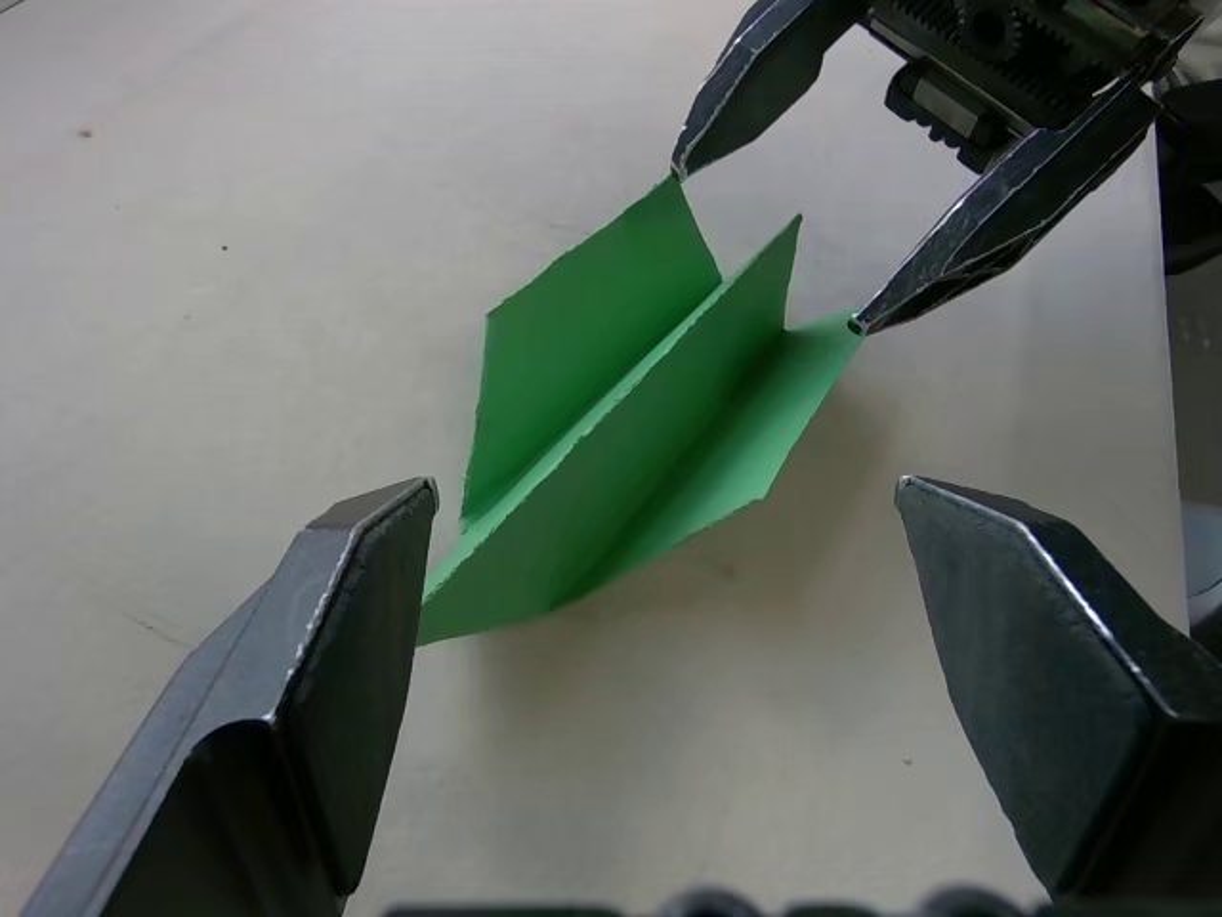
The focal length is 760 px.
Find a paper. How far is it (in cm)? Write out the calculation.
Position in the image: (652, 392)
Edge pixels: (529, 286), (671, 546)
Apparent size = sqrt((671 - 529)**2 + (546 - 286)**2) = 296 px
Actual size ~ 6.4 cm
Distance from the camera = focal length * actual size / apparent size = 760 * 6.4 / 296 = 16.4 cm
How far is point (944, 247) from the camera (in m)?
0.149
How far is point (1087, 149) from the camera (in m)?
0.150
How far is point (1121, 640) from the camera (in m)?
0.064
